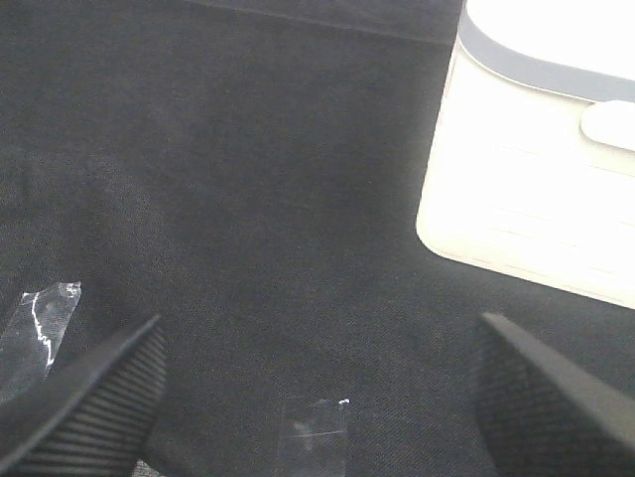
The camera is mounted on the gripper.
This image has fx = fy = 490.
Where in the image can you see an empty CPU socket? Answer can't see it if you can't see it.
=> can't see it
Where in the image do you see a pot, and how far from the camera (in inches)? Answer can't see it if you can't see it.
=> can't see it
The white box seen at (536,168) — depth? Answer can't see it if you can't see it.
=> About 12.8 inches from the camera.
